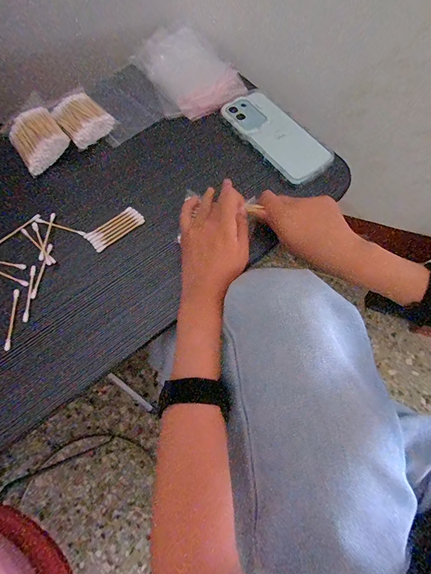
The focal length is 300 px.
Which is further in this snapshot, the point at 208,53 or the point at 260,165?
the point at 208,53

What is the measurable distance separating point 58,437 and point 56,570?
0.49 meters

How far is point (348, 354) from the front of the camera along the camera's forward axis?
0.28 m

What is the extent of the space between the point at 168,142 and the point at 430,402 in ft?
2.76

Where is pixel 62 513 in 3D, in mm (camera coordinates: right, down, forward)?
(-351, 520, 694)

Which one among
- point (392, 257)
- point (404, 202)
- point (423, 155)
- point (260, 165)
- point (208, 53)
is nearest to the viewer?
point (392, 257)

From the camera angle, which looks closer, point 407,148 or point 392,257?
point 392,257

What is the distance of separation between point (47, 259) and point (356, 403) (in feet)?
1.19

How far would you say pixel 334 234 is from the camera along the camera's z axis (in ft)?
1.09

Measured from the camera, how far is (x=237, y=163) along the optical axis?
16.59 inches

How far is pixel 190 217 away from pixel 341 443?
0.916ft

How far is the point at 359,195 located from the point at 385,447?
1.895 ft

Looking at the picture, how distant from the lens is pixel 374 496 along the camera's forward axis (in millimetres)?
256

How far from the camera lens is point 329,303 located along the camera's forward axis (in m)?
0.28

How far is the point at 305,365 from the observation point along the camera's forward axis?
25.6 centimetres

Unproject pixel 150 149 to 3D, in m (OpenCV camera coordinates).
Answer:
(-0.094, -0.200, 0.439)

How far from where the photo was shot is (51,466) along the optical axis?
724 mm

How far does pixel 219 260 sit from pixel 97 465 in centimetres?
67.3

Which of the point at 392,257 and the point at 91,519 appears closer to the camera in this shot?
the point at 392,257

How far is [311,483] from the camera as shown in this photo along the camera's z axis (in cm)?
25.1

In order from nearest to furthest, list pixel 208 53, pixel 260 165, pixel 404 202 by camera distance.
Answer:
pixel 260 165
pixel 208 53
pixel 404 202

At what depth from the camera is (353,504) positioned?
0.822 ft

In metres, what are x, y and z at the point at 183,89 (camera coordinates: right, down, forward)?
(-0.046, -0.286, 0.437)
